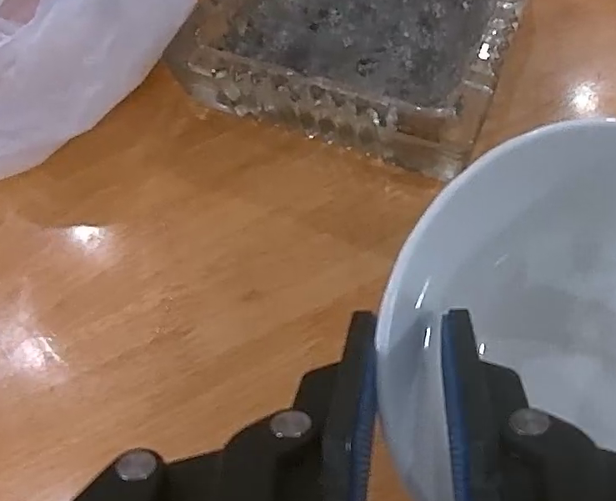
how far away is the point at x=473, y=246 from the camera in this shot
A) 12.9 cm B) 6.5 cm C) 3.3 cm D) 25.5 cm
A
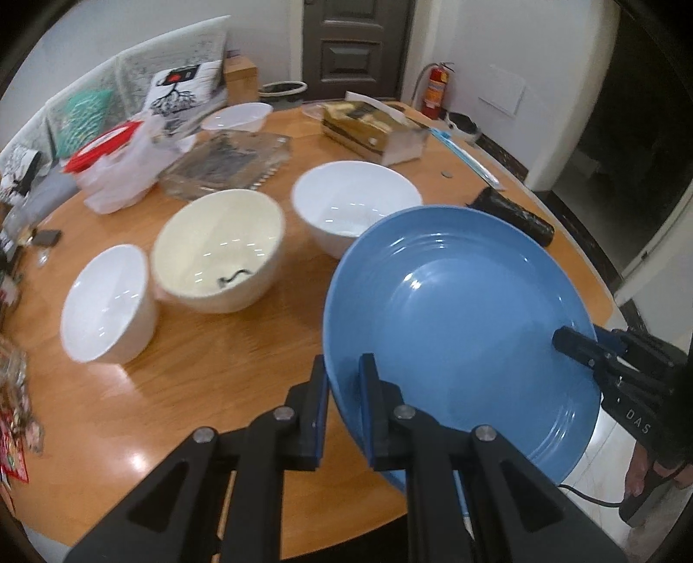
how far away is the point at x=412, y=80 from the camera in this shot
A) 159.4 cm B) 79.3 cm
A
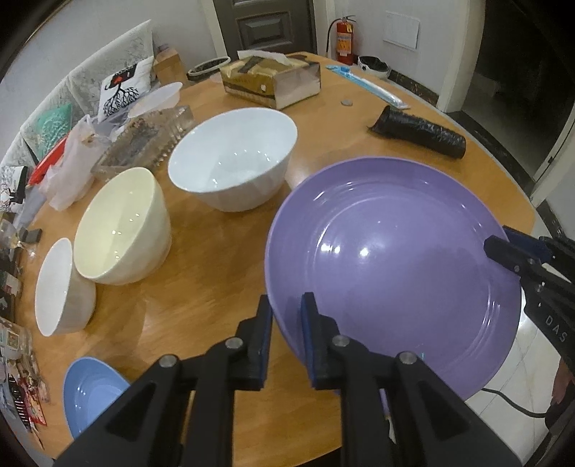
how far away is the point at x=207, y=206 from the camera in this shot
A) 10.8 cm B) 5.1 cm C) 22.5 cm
C
